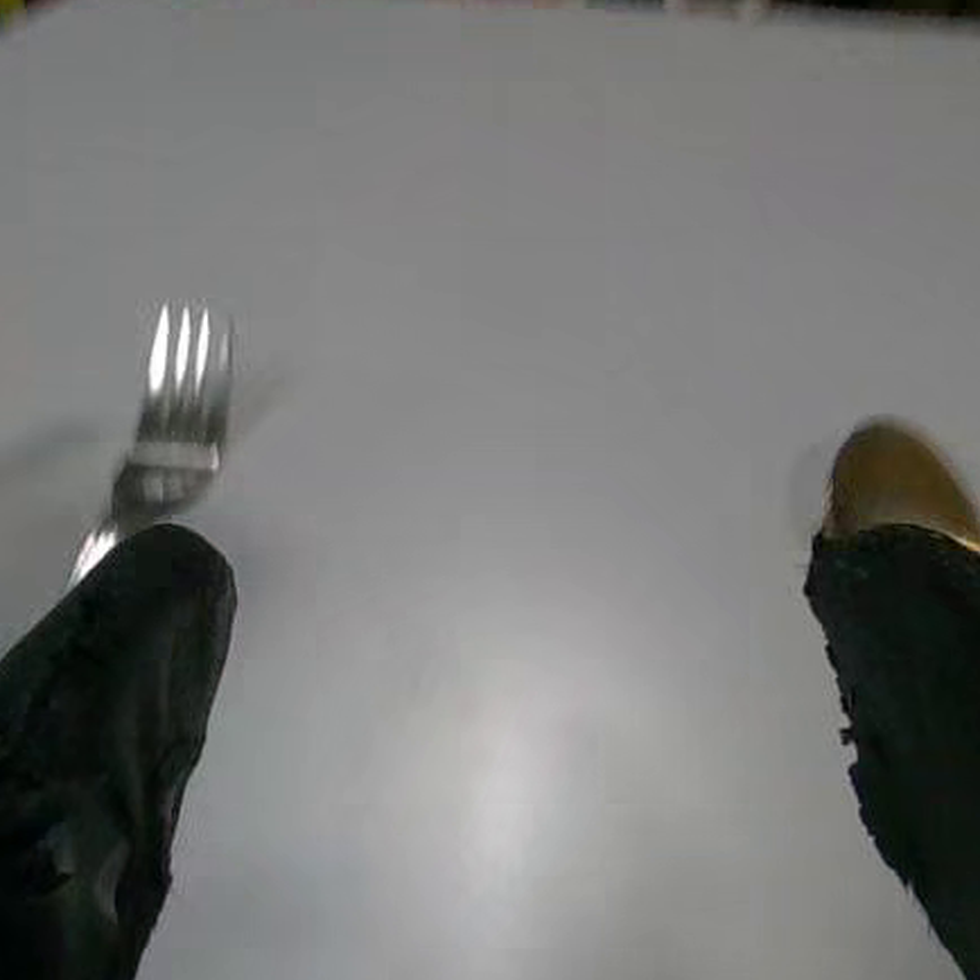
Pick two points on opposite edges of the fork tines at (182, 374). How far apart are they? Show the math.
Real span ≈ 2.2 cm
Edge pixels: (150, 370), (231, 382)
Span in the image = √((231 − 150)² + (382 − 370)²) = 82 px
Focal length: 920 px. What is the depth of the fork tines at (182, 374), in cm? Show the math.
Distance = focal length × real span / span in the image = 920 × 2.2 / 82 = 24.7 cm
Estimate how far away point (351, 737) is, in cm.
18.5
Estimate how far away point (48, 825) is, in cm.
6.4
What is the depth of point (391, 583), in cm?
21.5
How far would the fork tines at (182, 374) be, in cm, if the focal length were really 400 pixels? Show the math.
Distance = focal length × real span / span in the image = 400 × 2.2 / 82 = 10.7 cm
